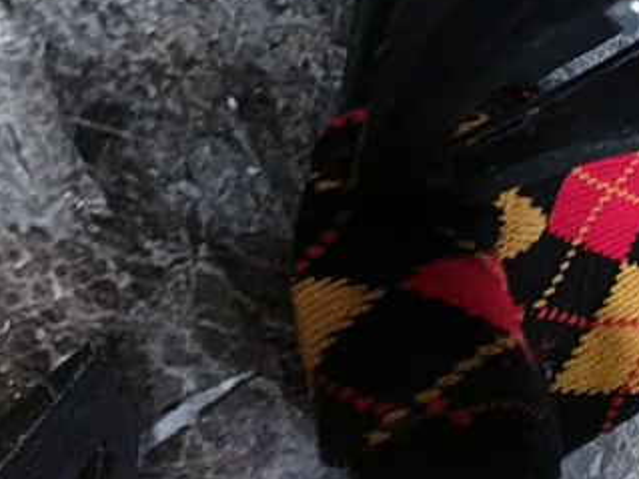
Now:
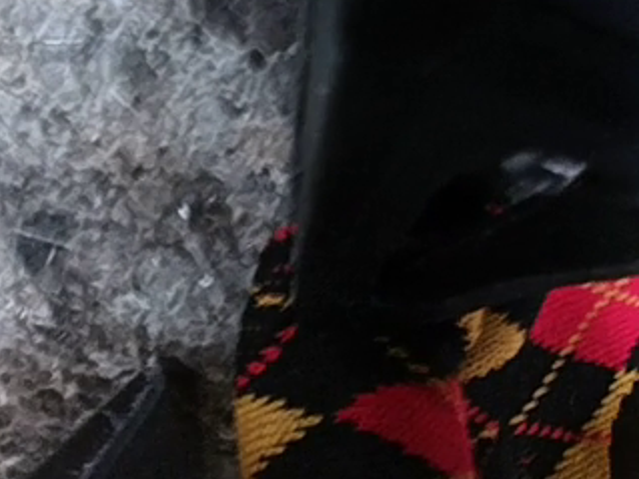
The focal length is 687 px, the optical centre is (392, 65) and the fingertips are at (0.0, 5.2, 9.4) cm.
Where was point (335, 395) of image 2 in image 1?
[396, 269]
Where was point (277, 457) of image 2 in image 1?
[346, 331]
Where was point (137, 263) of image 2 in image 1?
[189, 151]
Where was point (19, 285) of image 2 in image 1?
[76, 175]
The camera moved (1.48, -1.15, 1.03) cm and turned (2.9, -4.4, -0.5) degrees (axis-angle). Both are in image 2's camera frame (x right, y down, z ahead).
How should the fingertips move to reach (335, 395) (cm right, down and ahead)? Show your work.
Match in image 1: (396, 269)
Lens distortion: large, but it has little effect on this depth
Without the rotation = (396, 269) rotated by (-2.9, 4.4, 0.5) degrees = (447, 308)
Parallax in x = 447 - 335 = 112 px
Pixels from centre = 447 - 392 = 55 px
Depth = (focal length × move right - pixels from centre × move ahead) / parallax = (687 × 1.48 - 55 × 1.03) / 112 = (1016.76 - 56.65) / 112 = 960.11 / 112 = 8.6 cm
Right of the camera ≈ -0.8 cm
Down from the camera ≈ 4.5 cm
From the fingertips = (right, down, depth) - fingertips = (-0.8, 4.5, 8.6) - (0.0, 5.2, 9.4) = (-0.8, -0.7, -0.8) cm
Between the fingers? yes
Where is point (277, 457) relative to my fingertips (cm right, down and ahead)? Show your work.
Match in image 1: (346, 331)
Lens distortion: too large to triangulate
Estimated depth ≈ 8.0 cm
Right of the camera ≈ -1.5 cm
Down from the camera ≈ 5.2 cm
From the fingertips = (right, down, depth) - fingertips = (-1.5, 5.2, 8.0) - (0.0, 5.2, 9.4) = (-1.5, 0.0, -1.4) cm
Between the fingers? yes
